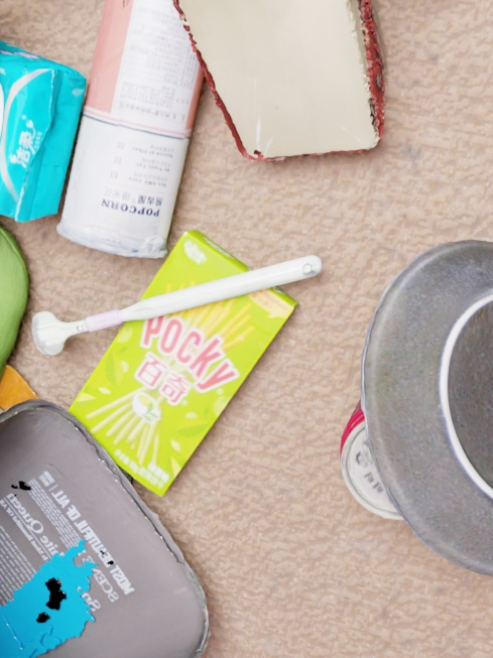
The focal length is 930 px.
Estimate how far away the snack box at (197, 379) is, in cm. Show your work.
Edges: (244, 263), (109, 454)
Physical size across the line of sight ≈ 15.1 cm
Size in pixels = √((244 - 109)² + (454 - 263)²) = 234 px
Depth = focal length × physical size / size in pixels = 930 × 15.1 / 234 = 60.0 cm
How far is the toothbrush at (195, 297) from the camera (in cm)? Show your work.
Edges: (30, 333), (321, 271)
Physical size across the line of sight ≈ 18.3 cm
Size in pixels = √((321 - 30)² + (333 - 271)²) = 298 px
Depth = focal length × physical size / size in pixels = 930 × 18.3 / 298 = 57.1 cm
